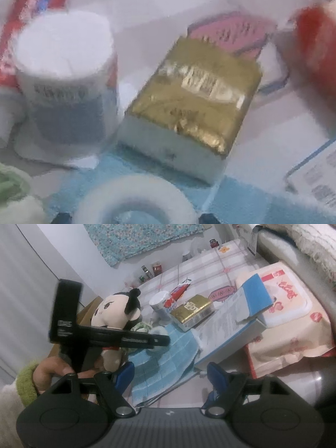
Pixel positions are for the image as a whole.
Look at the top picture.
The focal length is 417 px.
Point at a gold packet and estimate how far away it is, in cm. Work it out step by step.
Pixel: (192, 103)
Edges: (145, 83), (240, 126)
Size in the image = √((240 − 145)² + (126 − 83)²) = 104 px
Actual size ≈ 5.2 cm
Distance = focal length × actual size / size in the image = 417 × 5.2 / 104 = 20.9 cm
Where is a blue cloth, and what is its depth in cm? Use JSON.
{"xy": [279, 215], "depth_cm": 19.1}
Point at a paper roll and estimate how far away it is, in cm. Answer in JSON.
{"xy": [67, 86], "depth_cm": 18.4}
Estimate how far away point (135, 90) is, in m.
0.241
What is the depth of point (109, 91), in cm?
19.6
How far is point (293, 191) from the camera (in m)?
0.201
